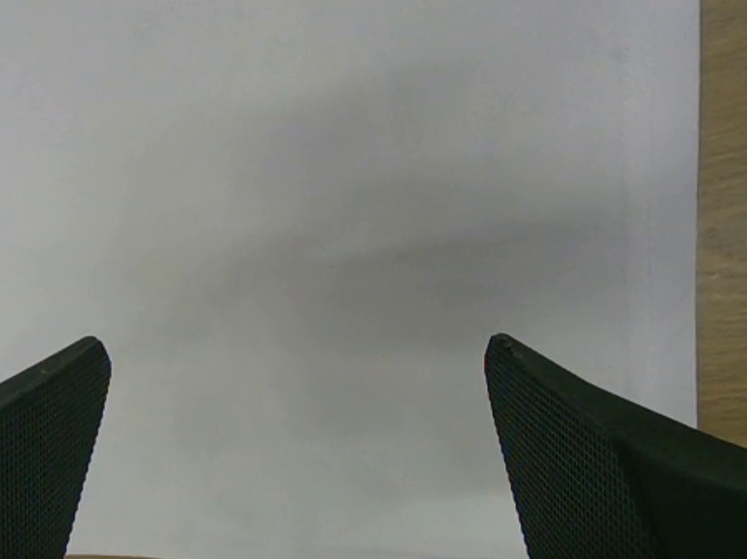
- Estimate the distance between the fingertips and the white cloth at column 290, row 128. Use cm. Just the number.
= 7.6
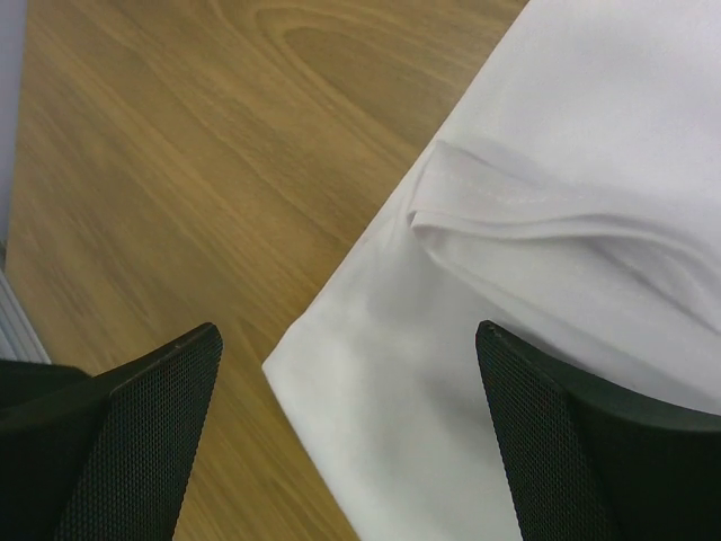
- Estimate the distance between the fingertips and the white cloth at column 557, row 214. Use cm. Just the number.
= 7.7
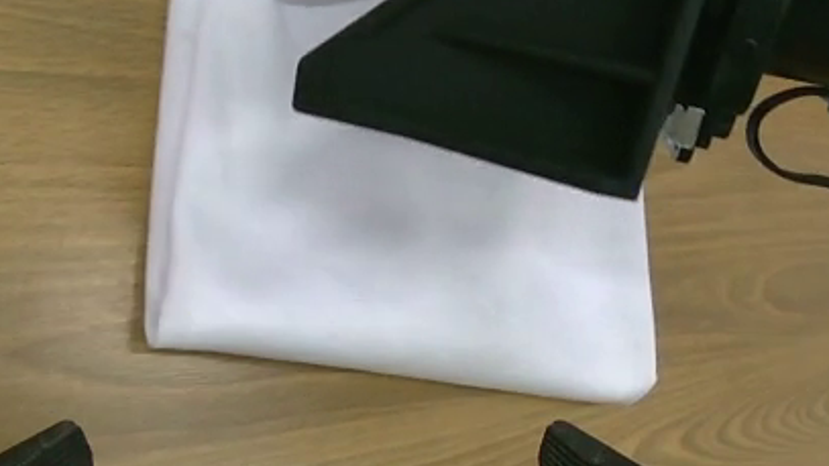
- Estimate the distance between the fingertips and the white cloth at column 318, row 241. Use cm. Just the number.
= 10.9
